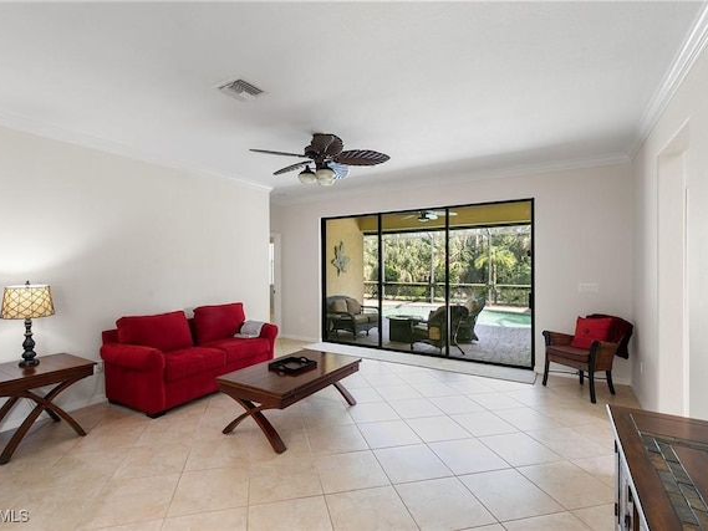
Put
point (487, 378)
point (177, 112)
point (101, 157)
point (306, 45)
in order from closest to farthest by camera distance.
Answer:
point (306, 45) → point (177, 112) → point (101, 157) → point (487, 378)

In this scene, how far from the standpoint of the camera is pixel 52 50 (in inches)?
83.6

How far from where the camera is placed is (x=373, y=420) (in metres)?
3.31

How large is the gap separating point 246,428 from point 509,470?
2.11 m

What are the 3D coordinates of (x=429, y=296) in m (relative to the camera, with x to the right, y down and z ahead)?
(1.22, 0.50, 5.84)

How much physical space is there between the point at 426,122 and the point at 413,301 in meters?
3.33

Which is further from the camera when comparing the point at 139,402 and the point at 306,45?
the point at 139,402

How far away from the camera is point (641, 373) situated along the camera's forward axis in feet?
12.5

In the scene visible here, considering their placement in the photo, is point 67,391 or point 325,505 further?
point 67,391

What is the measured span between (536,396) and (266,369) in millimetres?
2915

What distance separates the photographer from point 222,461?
2592 mm

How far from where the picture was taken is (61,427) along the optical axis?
3.11 m

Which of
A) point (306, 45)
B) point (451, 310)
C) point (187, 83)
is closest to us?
point (306, 45)

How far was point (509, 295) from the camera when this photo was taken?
17.3 ft

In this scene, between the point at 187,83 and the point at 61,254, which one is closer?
the point at 187,83

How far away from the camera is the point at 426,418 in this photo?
3383mm

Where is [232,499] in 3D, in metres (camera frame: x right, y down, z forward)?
(-0.75, 1.44, 2.18)

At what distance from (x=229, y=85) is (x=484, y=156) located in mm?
3078

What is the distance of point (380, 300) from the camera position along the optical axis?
20.7 feet

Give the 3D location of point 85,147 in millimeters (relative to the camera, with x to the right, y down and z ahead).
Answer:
(-2759, -1211, 3571)

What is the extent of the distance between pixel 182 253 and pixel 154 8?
3232 mm

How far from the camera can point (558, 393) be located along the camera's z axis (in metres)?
4.06

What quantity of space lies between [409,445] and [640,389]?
272 cm
